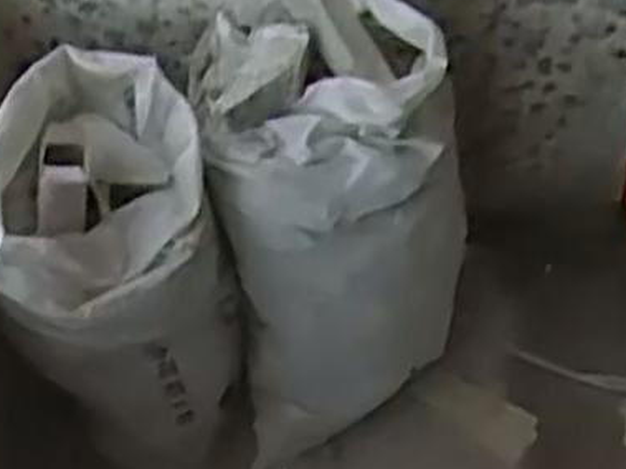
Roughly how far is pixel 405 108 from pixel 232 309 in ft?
1.126

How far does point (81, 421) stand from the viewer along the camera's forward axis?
56.57 inches

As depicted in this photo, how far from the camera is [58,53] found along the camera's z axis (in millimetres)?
1308

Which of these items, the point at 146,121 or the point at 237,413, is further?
the point at 237,413

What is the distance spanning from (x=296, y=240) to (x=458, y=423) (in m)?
0.384

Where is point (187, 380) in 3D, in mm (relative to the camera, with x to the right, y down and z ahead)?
(-154, 180, 1369)

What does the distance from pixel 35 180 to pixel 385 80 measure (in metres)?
0.406

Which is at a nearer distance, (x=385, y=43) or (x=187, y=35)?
(x=385, y=43)

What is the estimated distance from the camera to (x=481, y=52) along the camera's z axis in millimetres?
1426

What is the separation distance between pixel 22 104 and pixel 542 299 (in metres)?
0.764

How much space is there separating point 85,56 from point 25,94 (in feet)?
0.285

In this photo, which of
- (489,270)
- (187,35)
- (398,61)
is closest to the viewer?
(398,61)

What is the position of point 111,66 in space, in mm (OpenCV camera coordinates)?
(-238, -198, 1307)

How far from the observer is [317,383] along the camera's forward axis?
1330 millimetres

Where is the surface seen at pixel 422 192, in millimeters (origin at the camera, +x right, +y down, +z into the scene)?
(123, -48, 1268)

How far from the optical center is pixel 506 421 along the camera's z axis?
1473mm

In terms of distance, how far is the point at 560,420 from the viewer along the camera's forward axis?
1.468m

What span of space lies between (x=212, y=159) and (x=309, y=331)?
0.229 metres

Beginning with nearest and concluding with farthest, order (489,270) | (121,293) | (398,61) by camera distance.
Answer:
(121,293), (398,61), (489,270)

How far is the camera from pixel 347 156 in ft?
4.064

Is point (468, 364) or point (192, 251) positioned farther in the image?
point (468, 364)

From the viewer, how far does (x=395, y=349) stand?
1376mm

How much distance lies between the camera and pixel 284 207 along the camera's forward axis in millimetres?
1251
